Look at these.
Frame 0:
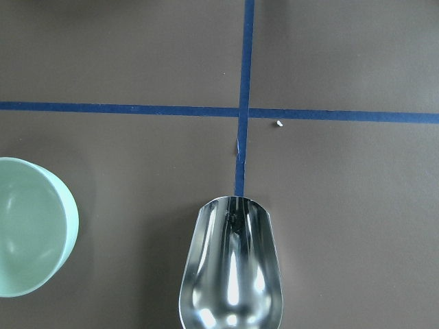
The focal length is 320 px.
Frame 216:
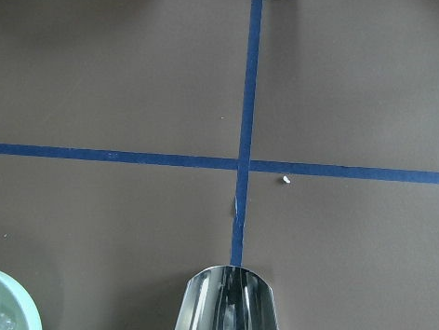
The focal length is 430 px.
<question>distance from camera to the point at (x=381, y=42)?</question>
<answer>Depth: 39.1 centimetres.</answer>
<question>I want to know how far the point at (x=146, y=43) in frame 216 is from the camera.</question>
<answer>The point at (x=146, y=43) in frame 216 sits about 40.8 centimetres away.</answer>
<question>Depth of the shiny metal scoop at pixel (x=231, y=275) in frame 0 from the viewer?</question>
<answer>It's 31.0 centimetres away.</answer>
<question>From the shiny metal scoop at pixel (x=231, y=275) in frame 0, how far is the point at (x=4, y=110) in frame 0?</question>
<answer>Around 32.1 centimetres, point to point.</answer>
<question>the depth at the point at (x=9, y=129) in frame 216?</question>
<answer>Around 40.8 centimetres.</answer>
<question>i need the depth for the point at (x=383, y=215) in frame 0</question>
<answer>Roughly 32.1 centimetres.</answer>
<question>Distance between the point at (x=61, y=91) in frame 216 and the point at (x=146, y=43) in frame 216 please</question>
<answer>~9.2 centimetres</answer>
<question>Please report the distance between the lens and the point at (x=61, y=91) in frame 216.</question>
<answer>Around 40.9 centimetres.</answer>
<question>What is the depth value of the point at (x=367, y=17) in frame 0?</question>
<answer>The depth is 32.8 centimetres.</answer>
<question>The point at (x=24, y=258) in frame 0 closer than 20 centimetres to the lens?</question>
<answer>nope</answer>
